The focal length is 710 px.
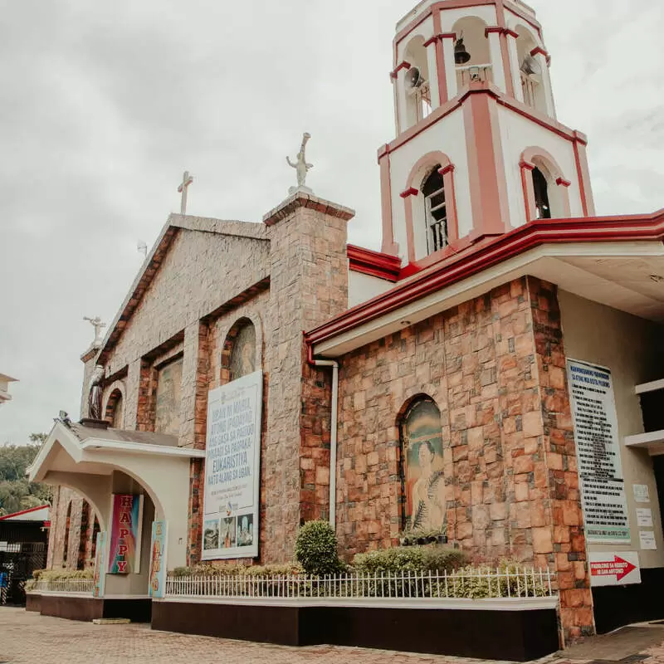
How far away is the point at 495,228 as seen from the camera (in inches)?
615

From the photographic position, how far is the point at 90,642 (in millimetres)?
12289

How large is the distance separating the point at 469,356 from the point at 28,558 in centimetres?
2564

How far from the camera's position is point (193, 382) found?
16.9 meters

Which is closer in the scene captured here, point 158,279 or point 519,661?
point 519,661

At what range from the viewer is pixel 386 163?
18.8m

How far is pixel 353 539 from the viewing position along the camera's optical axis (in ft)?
39.2

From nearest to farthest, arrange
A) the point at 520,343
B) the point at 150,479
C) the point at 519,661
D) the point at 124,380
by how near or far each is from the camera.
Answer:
1. the point at 519,661
2. the point at 520,343
3. the point at 150,479
4. the point at 124,380

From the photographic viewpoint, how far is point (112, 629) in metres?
15.0

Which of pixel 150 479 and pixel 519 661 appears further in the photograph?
pixel 150 479

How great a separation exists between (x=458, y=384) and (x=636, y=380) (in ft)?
8.95

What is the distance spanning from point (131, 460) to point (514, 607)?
9458mm

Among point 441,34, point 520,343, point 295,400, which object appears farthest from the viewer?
point 441,34

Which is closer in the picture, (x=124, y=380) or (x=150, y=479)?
(x=150, y=479)

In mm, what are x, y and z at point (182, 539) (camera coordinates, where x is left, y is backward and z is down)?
(3206, -15258, 4432)

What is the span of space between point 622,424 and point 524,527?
237cm

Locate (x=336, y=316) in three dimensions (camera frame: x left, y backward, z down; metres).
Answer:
(-0.08, -12.48, -0.27)

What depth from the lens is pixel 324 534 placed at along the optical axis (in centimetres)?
1122

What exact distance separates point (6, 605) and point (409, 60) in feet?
79.3

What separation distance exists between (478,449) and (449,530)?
125 cm

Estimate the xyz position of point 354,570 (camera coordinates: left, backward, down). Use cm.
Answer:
(-34, -1052, 352)

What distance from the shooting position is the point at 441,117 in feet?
57.4

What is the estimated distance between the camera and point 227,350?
647 inches
